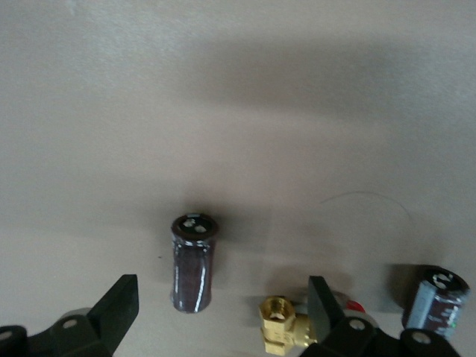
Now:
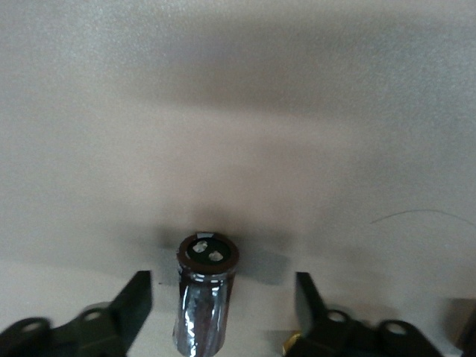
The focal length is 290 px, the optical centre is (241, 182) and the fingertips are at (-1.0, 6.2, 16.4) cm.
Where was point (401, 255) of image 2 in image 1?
[347, 229]
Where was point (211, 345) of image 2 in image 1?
[200, 302]
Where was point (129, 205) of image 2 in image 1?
[128, 189]
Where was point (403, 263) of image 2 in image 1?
[349, 236]
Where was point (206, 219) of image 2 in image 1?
[193, 202]
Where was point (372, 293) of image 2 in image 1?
[327, 261]
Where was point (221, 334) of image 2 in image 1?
[208, 294]
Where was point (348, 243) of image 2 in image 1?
[304, 219]
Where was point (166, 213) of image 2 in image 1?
[162, 197]
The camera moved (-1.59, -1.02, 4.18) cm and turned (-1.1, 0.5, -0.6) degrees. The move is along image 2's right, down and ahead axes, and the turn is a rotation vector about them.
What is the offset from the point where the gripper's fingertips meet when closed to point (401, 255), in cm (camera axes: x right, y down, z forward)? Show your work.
In image 1: (347, 229)
Lens distortion: small
Corrected for the turn = (347, 229) rotated by (1.1, -0.5, 0.6) degrees = (343, 224)
Parallax in x = 343 - 401 = -58 px
Pixels from centre = 343 - 241 = 102 px
Depth = (focal length * move right - pixels from centre * move ahead) / parallax = (290 * (-1.59) - 102 * 4.18) / (-58) = (-461.1 - 426.36) / (-58) = -887.46 / (-58) = 15.3 cm
Right of the camera ≈ 8.6 cm
Down from the camera ≈ 3.9 cm
Offset = (right, down, depth) - fingertips = (8.6, 3.9, 15.3) - (-1.0, 6.2, 16.4) = (9.6, -2.3, -1.1) cm
Between the fingers? no
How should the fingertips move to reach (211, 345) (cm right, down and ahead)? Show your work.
In image 1: (200, 302)
Lens distortion: small
Corrected for the turn = (200, 302) rotated by (1.1, -0.5, 0.6) degrees = (197, 295)
Parallax in y = 295 - 345 = -50 px
Pixels from centre = 295 - 182 = 113 px
Depth = (focal length * move down - pixels from centre * move ahead) / parallax = (290 * (-1.02) - 113 * 4.18) / (-50) = (-295.8 - 472.34) / (-50) = -768.14 / (-50) = 15.4 cm
Right of the camera = (x - centre x) * depth / focal length = (211 - 241) * 15.4 / 290 = -1.6 cm
Down from the camera = (y - centre y) * depth / focal length = (345 - 182) * 15.4 / 290 = 8.7 cm
Offset = (right, down, depth) - fingertips = (-1.6, 8.7, 15.4) - (-1.0, 6.2, 16.4) = (-0.6, 2.5, -1.0) cm
Between the fingers? no
